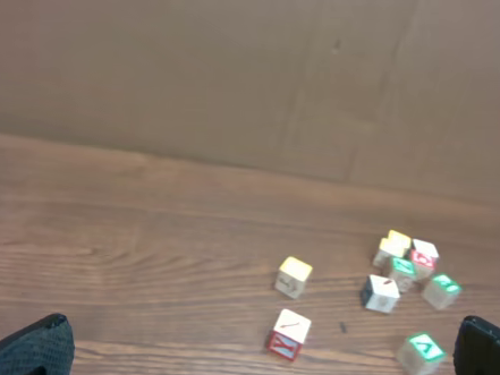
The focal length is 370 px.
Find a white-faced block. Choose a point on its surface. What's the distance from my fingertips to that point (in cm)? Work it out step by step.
Where the fingertips would meet: at (255, 335), depth ~ 9.5 cm
White-faced block: at (420, 356), depth ~ 35.5 cm
Ahead = object depth - fingertip depth = 35.5 - 9.5 = 26.0 cm
Right of the fingertips ~ 15.7 cm
Down from the fingertips ~ 11.3 cm
Total distance = sqrt(ahead**2 + right**2 + down**2) = sqrt(26.0**2 + 15.7**2 + 11.3**2) = 32.4 cm
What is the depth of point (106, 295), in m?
0.363
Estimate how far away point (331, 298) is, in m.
0.426
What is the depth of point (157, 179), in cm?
55.7
